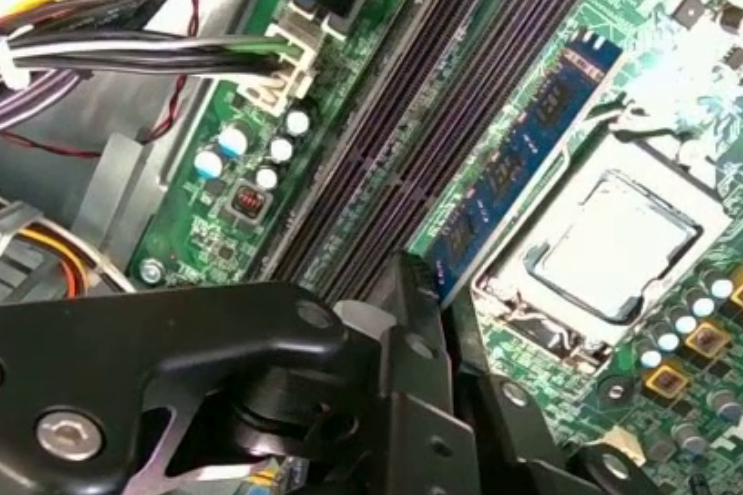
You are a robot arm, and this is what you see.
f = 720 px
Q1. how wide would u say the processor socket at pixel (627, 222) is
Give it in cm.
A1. ~7 cm

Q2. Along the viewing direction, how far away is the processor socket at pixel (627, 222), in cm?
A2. ~20 cm

